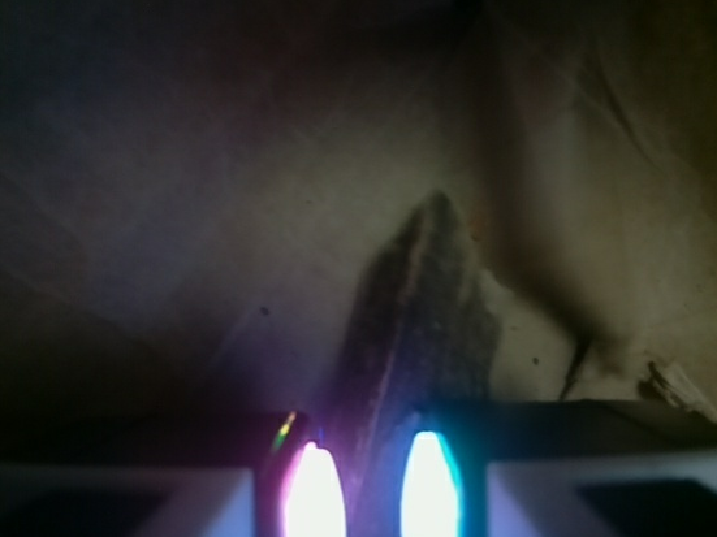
Operator: depth check: point x=699, y=228 vs point x=14, y=261, which is farther
Robot: Point x=699, y=228 is the more distant one.
Operator: What's the camera's distance to point x=190, y=150?
Robot: Estimated at 2.5 in.
Operator: Point x=699, y=228 to point x=190, y=150, how far?
Robot: It's about 4.7 in.
Operator: Do you think point x=199, y=208 or point x=493, y=173 is closer to the camera?
Robot: Point x=199, y=208 is nearer.
